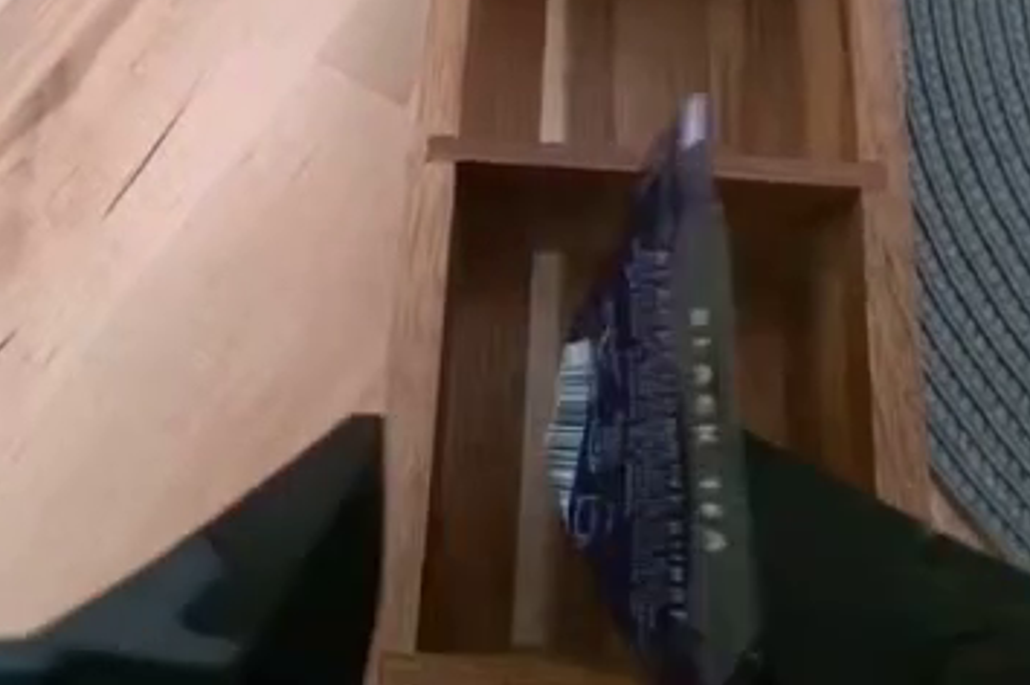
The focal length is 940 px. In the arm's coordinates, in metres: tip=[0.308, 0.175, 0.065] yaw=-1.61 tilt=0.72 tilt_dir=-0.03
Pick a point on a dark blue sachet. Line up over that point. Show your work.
Dark blue sachet: pixel (657, 433)
Where the gripper would land: (514, 531)
Gap right in the image: about 0.010 m
Gap up in the image: about -0.001 m
Image right, in the arm's axes = (cos(yaw), sin(yaw)) = (cos(-1.61), sin(-1.61)) = (-0.039, -0.999)
Image up, in the arm's axes = (-sin(yaw), cos(yaw)) = (0.999, -0.039)
Move = gap right * image right + gap up * image up = 0.010 * (-0.039, -0.999) + (-0.001) * (0.999, -0.039) = (-0.001, -0.010) m
New position = tip + move = (0.308, 0.175) + (-0.001, -0.010) = (0.307, 0.165) m
Distance to move = sqrt((-0.001)^2 + (-0.010)^2) = 0.010 m
Lined up to begin with (within 0.02 m)? 0.010 < 0.02, so yes
